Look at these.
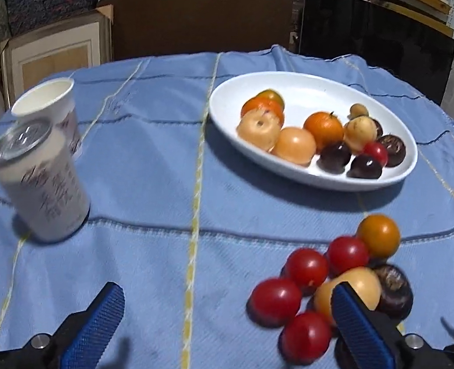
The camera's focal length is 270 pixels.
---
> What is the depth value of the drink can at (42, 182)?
Roughly 0.157 metres from the viewpoint.
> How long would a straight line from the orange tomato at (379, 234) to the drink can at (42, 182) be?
Roughly 0.247 metres.
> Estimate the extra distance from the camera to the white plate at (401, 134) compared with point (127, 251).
Estimated 0.103 metres.
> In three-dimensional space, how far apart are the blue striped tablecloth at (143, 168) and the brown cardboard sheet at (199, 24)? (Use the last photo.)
It's about 1.092 metres.
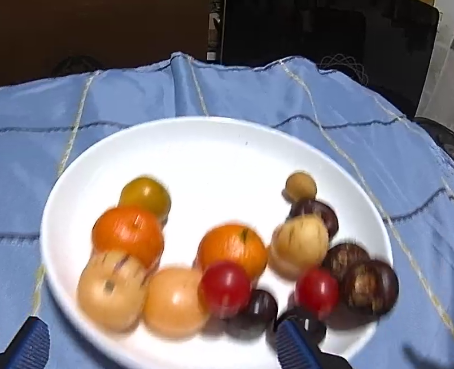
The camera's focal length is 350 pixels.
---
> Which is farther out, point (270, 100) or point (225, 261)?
Probably point (270, 100).
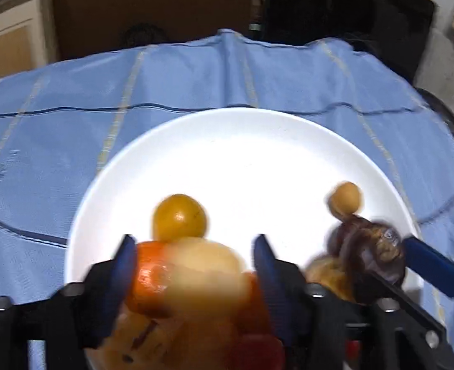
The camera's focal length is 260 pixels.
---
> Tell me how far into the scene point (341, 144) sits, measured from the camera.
0.215 metres.
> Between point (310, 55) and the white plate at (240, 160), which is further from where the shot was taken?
My answer is point (310, 55).
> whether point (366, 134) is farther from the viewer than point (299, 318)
Yes
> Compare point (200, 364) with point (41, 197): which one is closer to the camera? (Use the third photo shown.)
point (200, 364)
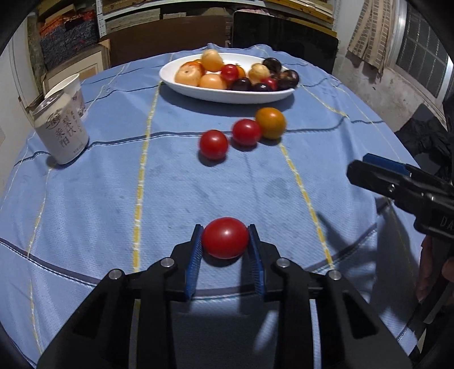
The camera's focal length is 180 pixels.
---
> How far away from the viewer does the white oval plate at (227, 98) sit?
Maybe 0.207 metres.
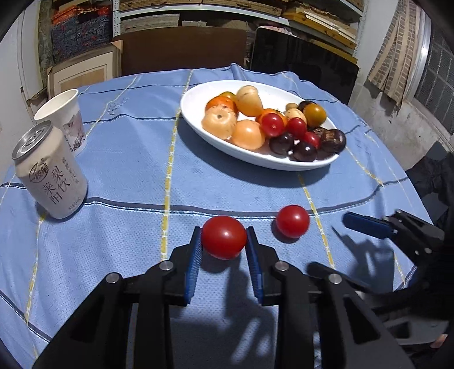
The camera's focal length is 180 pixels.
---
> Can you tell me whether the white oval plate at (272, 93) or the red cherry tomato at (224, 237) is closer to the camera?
That would be the red cherry tomato.
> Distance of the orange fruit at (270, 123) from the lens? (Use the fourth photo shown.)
Roughly 0.176 metres.
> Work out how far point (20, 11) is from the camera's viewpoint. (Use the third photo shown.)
Depth: 0.598 metres.
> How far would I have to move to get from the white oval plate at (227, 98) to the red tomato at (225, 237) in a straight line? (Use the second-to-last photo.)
About 0.181 metres.
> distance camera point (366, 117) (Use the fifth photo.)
I'd estimate 1.176 metres.
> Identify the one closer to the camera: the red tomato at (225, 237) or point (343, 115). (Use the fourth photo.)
Closer: the red tomato at (225, 237)
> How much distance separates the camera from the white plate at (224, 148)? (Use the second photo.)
Around 0.338 metres.
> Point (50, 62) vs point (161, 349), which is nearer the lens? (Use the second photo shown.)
Point (161, 349) is nearer the lens.
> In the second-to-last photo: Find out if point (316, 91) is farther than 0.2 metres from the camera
Yes
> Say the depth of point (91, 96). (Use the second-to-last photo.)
It's roughly 0.277 metres from the lens.
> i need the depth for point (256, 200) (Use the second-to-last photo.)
About 0.153 metres.
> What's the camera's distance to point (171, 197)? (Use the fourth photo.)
The depth is 0.150 metres.
